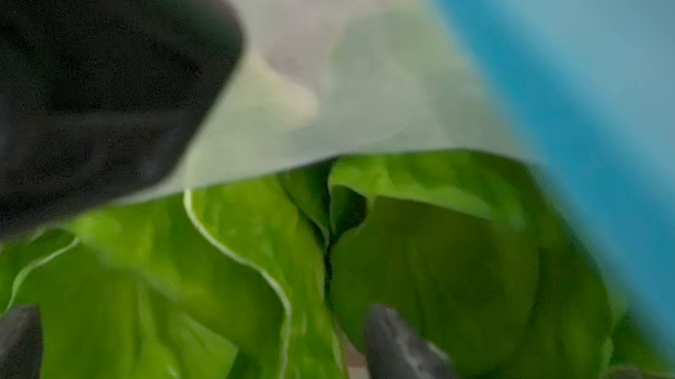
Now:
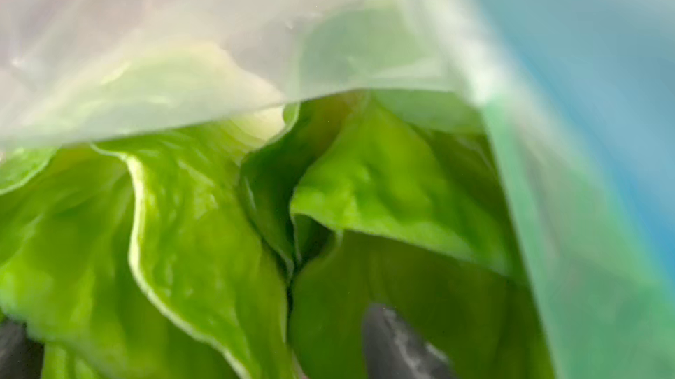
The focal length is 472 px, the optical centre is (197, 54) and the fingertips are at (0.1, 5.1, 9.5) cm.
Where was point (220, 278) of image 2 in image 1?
[259, 226]
